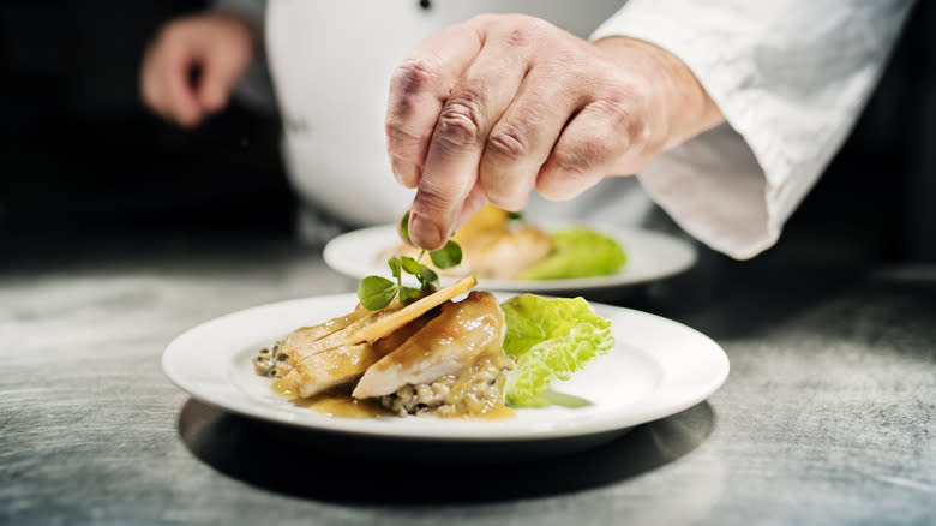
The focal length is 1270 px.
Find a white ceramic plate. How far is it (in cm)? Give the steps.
Pixel: (609, 380)
Edge pixels: (167, 370), (719, 384)
Apparent size = sqrt((719 - 167)**2 + (384 - 370)**2) = 552 px
True size ~ 26.1 cm
Distance = focal length * true size / apparent size = 1270 * 26.1 / 552 = 60.0 cm
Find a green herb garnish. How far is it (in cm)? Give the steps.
Pixel: (407, 264)
Edge pixels: (361, 302), (457, 244)
Apparent size = sqrt((457 - 361)**2 + (302 - 244)**2) = 112 px
True size ~ 5.4 cm
Distance = focal length * true size / apparent size = 1270 * 5.4 / 112 = 61.2 cm
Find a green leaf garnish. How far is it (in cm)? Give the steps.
Pixel: (550, 341)
Edge pixels: (505, 387), (593, 310)
Apparent size = sqrt((593 - 505)**2 + (387 - 310)**2) = 117 px
True size ~ 5.7 cm
Distance = focal length * true size / apparent size = 1270 * 5.7 / 117 = 61.9 cm
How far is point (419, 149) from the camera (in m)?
0.617
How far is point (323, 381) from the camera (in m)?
0.580
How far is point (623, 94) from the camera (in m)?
0.646
